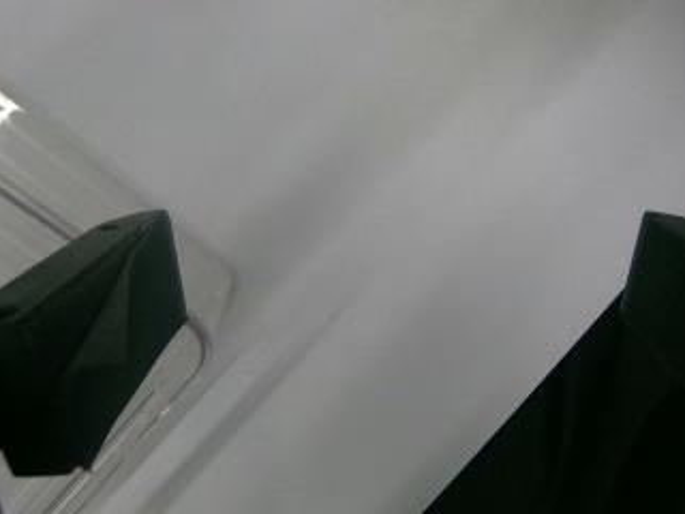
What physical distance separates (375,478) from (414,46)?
19.3 cm

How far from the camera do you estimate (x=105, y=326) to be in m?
0.070

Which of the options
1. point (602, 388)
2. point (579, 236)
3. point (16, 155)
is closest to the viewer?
point (16, 155)

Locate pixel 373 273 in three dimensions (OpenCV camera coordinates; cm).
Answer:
(1.4, 0.7, 19.9)

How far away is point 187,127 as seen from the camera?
17.8cm

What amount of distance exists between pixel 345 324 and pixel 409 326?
0.095 feet

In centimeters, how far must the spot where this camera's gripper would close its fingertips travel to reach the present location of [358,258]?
9.0

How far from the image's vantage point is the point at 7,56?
0.166 m

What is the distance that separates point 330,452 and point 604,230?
0.165m

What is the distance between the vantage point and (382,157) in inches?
7.48

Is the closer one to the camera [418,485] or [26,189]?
[26,189]

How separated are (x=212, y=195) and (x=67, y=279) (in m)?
0.124

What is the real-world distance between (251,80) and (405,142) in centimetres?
6.4

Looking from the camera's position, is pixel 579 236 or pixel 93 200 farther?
pixel 579 236

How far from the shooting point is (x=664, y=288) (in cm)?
8.0

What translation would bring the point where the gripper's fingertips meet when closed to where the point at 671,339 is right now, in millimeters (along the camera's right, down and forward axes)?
(45, 19, -28)

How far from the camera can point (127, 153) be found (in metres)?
0.177

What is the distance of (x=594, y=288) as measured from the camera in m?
0.216

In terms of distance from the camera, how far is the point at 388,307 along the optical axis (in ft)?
0.665

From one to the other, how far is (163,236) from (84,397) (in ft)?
0.096

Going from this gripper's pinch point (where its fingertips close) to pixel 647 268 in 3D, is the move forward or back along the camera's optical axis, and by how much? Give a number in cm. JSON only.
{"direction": "back", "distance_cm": 2.3}

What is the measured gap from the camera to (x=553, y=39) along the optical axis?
0.190 metres

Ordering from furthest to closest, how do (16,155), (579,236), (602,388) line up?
(602,388) → (579,236) → (16,155)

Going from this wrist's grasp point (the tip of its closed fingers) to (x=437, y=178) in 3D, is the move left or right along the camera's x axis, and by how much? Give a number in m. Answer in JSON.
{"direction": "right", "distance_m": 0.026}

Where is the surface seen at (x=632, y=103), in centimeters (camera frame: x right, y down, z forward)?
(13.3, -7.0, 20.1)

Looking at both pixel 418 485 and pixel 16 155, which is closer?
pixel 16 155

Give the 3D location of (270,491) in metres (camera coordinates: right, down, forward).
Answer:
(-0.032, 0.105, 0.211)
